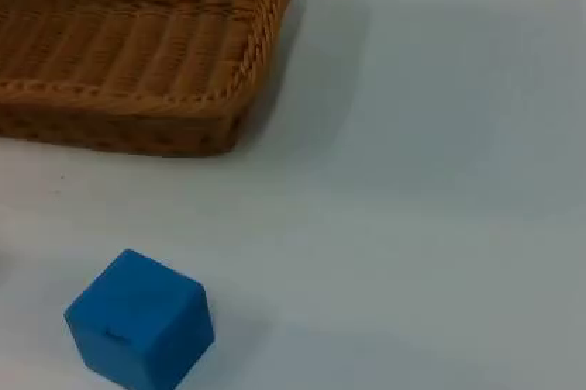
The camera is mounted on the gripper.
The blue cube at (141, 327) wider than 0.1 meters? Yes or no?
no

To place the blue cube at (141, 327) at the basket at (79, 27), would a person move it down or up in the picture?
up

What is the depth of the basket at (79, 27) relative to the blue cube at (141, 327), as seen from the camera: farther or closer?
farther

Centring the blue cube at (141, 327) horizontally in the frame: does it need to travel right or left?
right

